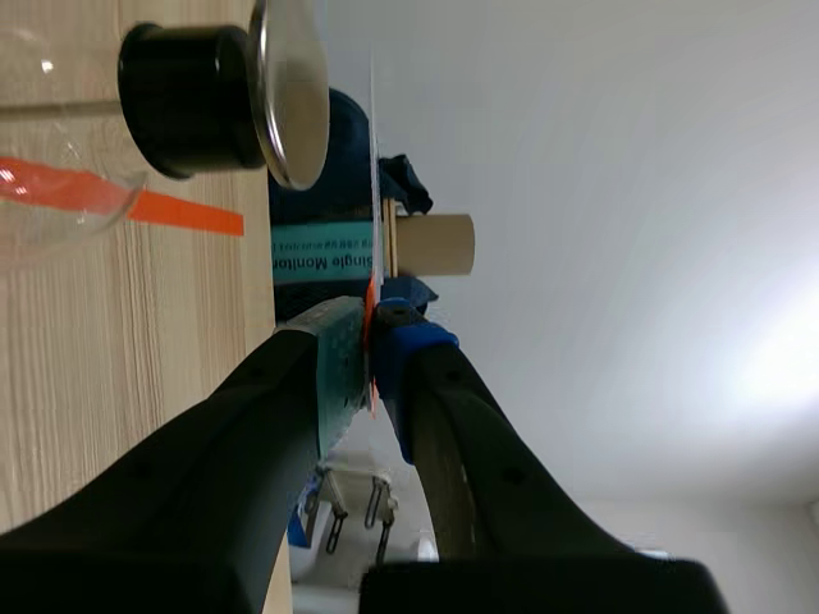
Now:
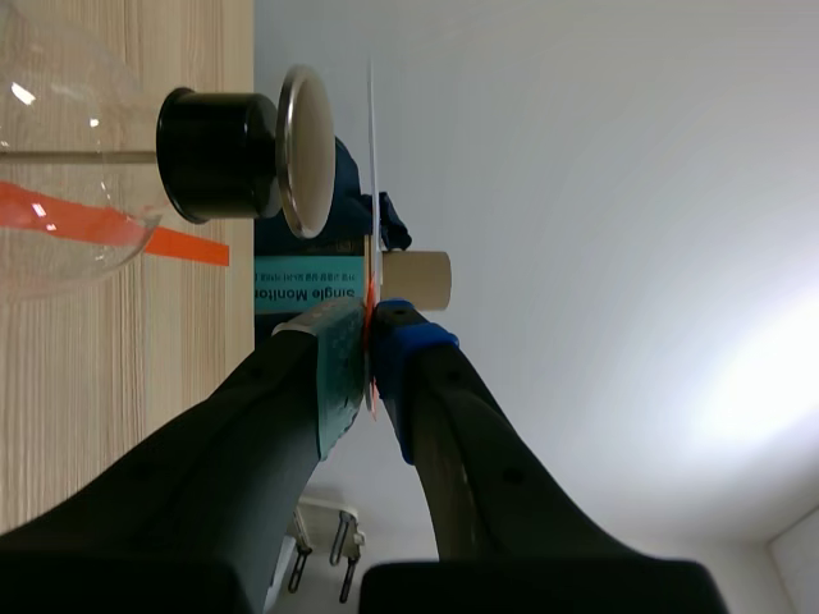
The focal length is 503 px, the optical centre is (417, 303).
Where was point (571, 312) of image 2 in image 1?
[602, 275]
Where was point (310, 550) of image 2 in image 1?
[345, 514]
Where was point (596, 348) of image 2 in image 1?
[629, 311]
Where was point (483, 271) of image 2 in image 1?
[509, 235]
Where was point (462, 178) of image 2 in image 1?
[485, 137]
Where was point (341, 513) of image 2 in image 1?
[373, 479]
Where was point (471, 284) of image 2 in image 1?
[497, 248]
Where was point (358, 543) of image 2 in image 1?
[392, 507]
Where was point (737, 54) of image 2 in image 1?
out of view
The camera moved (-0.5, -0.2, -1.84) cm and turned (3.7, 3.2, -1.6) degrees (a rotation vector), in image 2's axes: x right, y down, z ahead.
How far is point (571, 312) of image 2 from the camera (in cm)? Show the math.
In image 1: (602, 275)
Lens distortion: small
Without the rotation = (602, 275) rotated by (-3.7, -3.2, 1.6) degrees = (571, 312)
Shift in x = 571 - 571 = 0 px, too small to triangulate
Depth by eye ≈ 122.8 cm
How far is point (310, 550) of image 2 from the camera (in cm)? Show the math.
In image 1: (345, 514)
Lens distortion: small
Without the rotation = (345, 514) rotated by (-3.7, -3.2, 1.6) degrees = (307, 553)
Shift in x = 307 - 310 = -3 px, too small to triangulate
Depth by eye ≈ 232.1 cm
